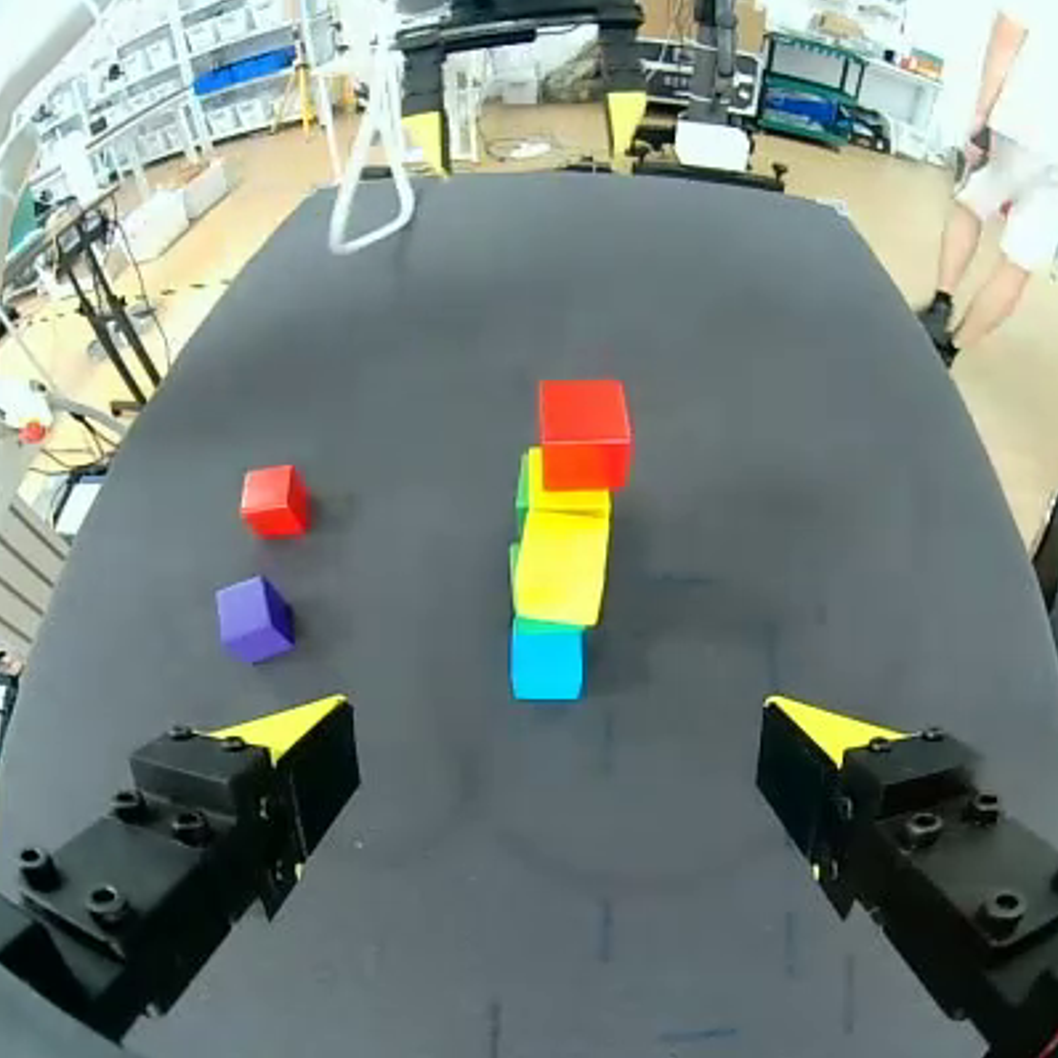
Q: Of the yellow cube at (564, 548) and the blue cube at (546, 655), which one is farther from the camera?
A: blue cube
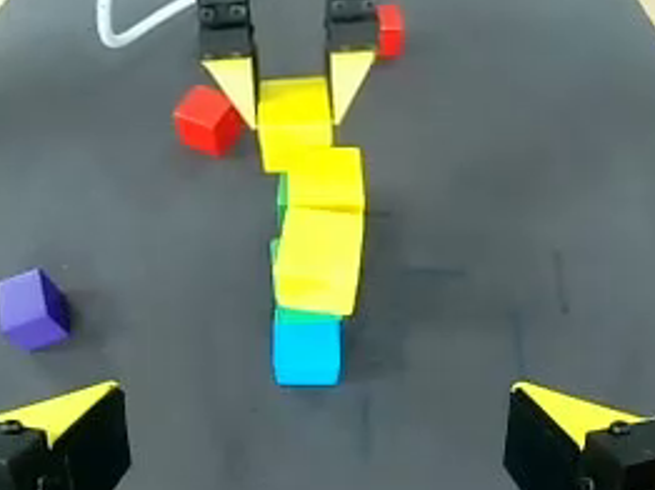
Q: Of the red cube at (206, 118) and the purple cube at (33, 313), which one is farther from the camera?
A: red cube
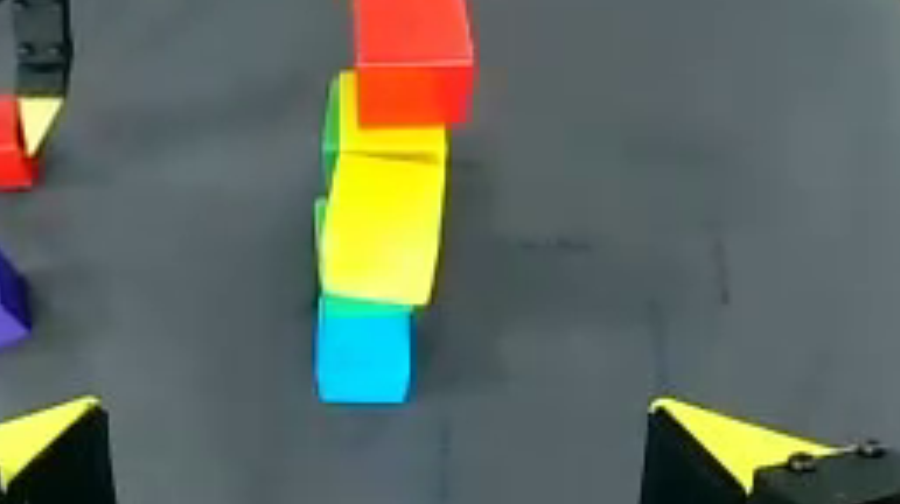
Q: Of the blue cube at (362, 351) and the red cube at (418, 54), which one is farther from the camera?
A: blue cube
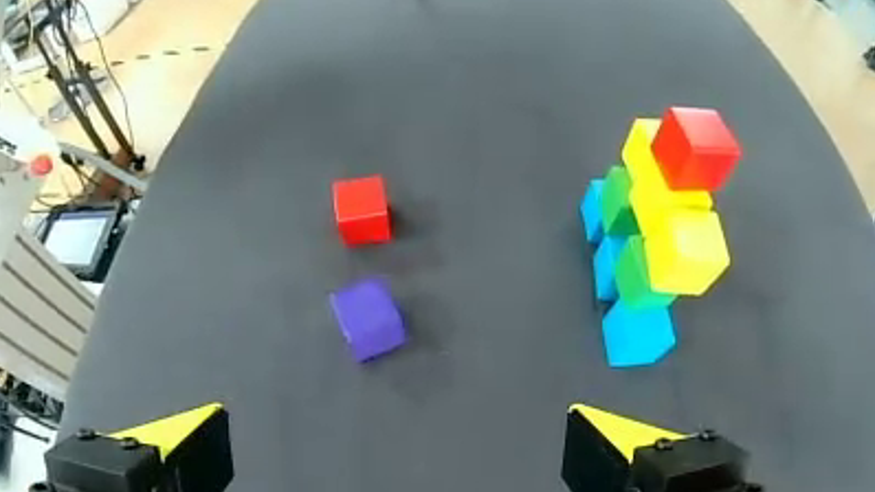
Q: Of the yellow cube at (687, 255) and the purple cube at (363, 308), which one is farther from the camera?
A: purple cube
